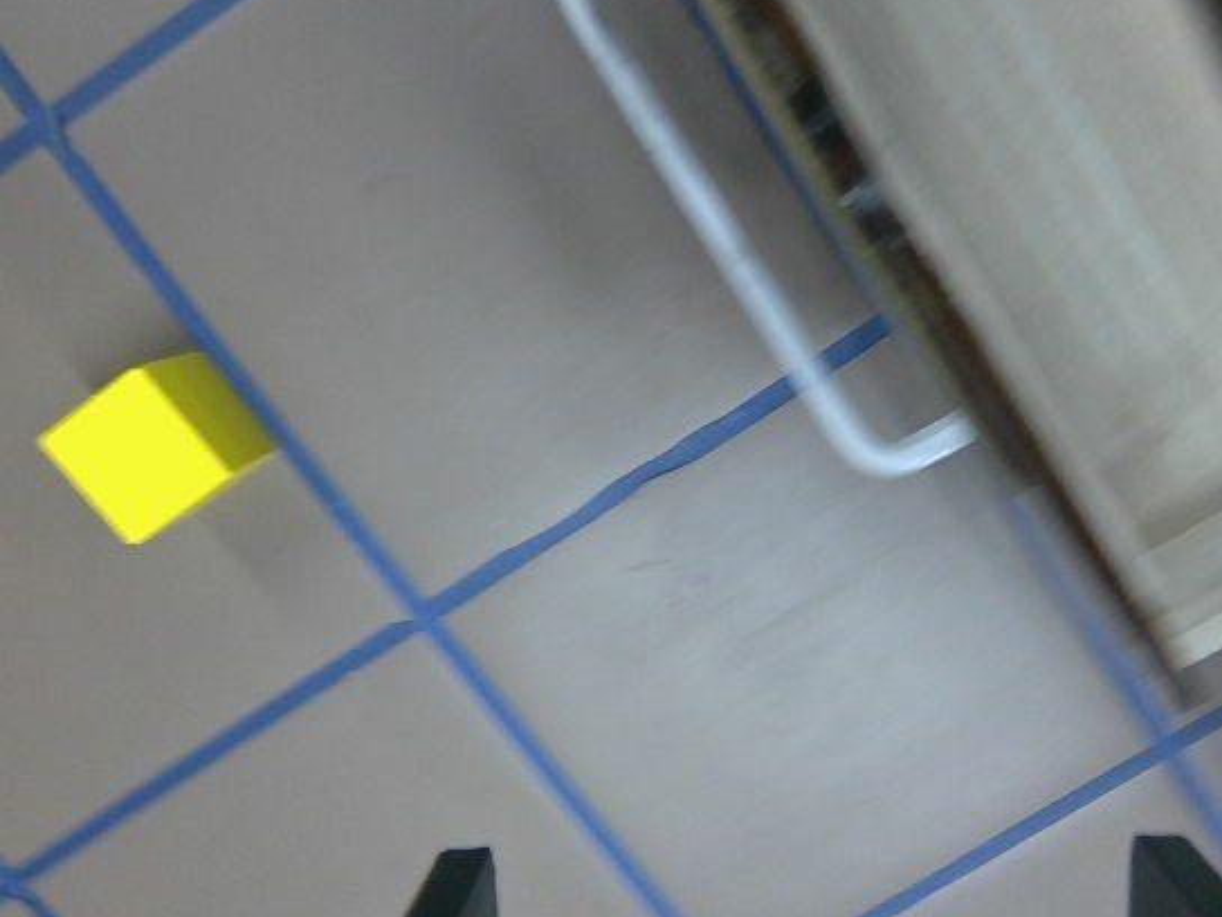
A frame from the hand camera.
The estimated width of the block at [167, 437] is 6.7 centimetres.
